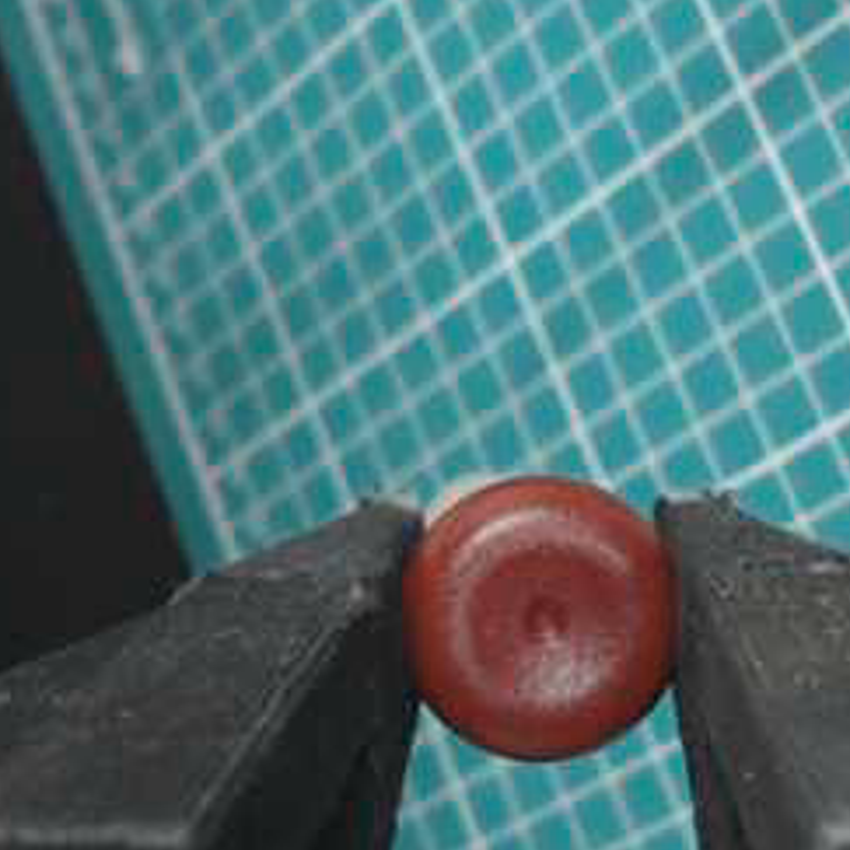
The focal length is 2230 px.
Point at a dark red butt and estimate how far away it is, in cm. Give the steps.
Location: (540, 617)
Edge pixels: (540, 477), (540, 760)
Size in pixels = 760 - 477 = 283 px
True size: about 1.9 cm
Distance from the camera = focal length * true size / size in pixels = 2230 * 1.9 / 283 = 15.0 cm
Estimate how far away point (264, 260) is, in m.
0.392
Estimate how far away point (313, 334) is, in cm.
38.5
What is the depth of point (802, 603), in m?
0.120
